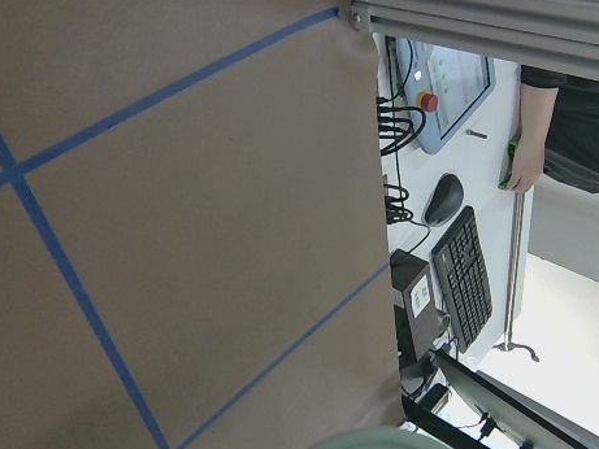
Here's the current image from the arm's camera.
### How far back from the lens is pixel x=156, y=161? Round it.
Maybe 21 inches.

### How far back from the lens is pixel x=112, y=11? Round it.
Maybe 18 inches.

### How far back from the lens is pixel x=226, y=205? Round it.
Maybe 24 inches.

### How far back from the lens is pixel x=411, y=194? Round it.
Maybe 42 inches.

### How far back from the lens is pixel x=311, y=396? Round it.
Maybe 34 inches.

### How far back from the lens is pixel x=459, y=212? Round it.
Maybe 48 inches.

